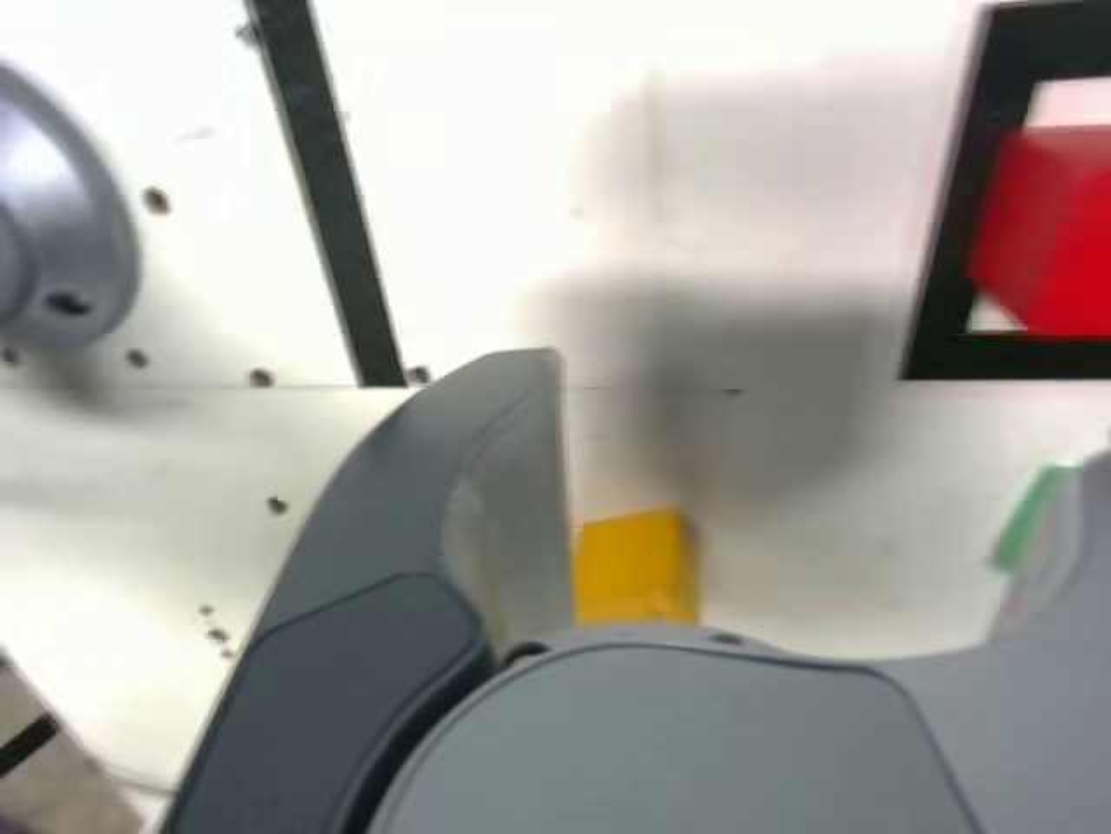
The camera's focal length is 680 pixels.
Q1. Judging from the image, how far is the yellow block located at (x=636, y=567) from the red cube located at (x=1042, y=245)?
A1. ~15.9 cm

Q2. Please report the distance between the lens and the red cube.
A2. ~16.1 cm

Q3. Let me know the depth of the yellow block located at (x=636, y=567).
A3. ~25.4 cm

